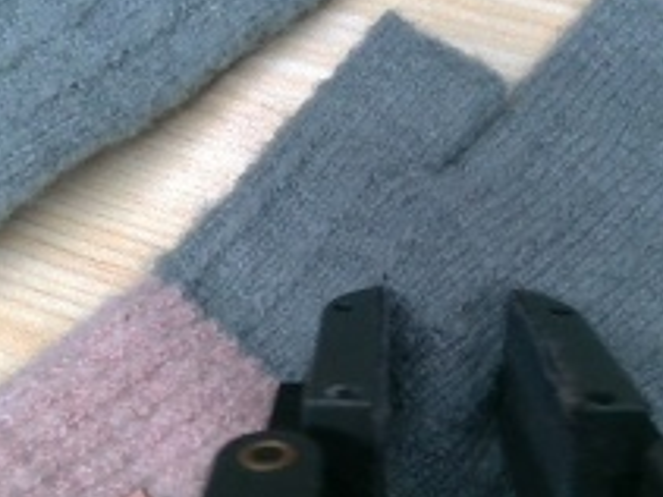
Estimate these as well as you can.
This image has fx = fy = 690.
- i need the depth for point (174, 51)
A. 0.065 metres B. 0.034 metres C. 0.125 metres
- C
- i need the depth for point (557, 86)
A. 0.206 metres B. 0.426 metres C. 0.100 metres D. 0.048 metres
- C
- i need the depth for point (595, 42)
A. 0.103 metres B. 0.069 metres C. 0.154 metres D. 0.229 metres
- A
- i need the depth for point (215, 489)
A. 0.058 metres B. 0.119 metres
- A
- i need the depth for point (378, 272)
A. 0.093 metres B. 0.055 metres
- A
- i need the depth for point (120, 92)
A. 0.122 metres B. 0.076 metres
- A
